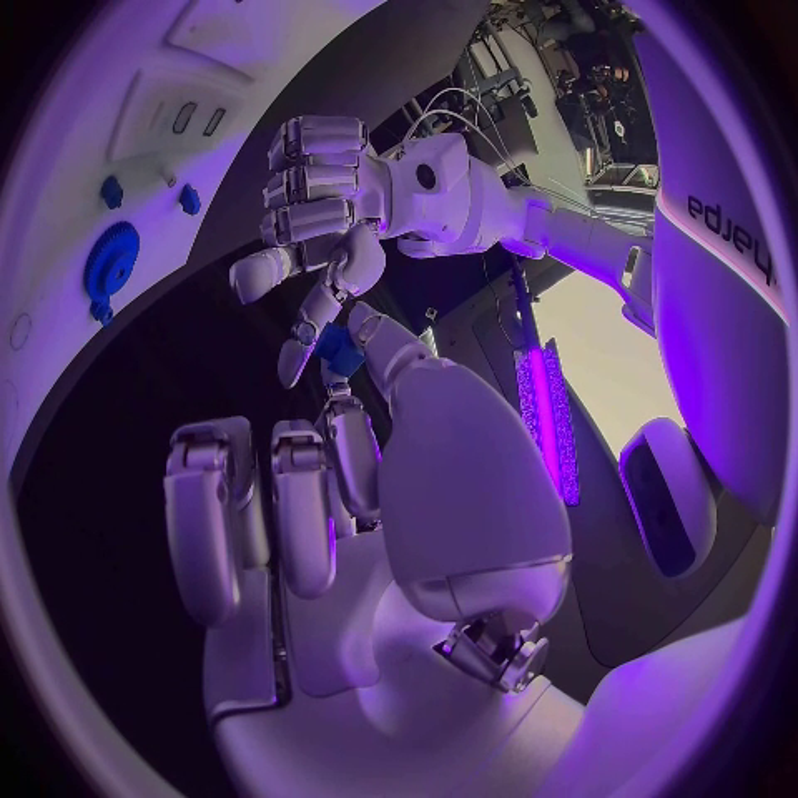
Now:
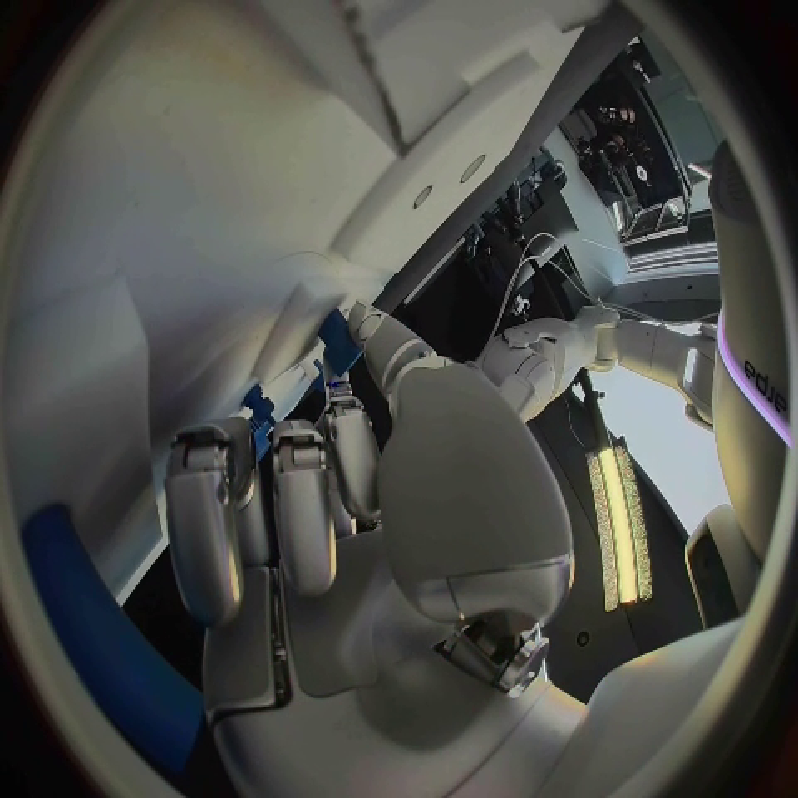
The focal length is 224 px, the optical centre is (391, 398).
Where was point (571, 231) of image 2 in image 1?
[530, 153]
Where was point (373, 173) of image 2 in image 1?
out of view
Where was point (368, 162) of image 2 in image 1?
out of view
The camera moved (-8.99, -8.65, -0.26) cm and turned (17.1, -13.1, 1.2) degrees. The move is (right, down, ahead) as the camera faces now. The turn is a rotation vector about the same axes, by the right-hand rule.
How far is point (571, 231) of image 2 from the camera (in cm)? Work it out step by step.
Match in image 1: (530, 153)
Lens distortion: too large to triangulate
Estimated depth ≈ 94.7 cm
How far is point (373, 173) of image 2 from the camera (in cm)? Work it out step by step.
Match in image 1: out of view, so can't triangulate
Estimated depth ≈ 6.7 cm
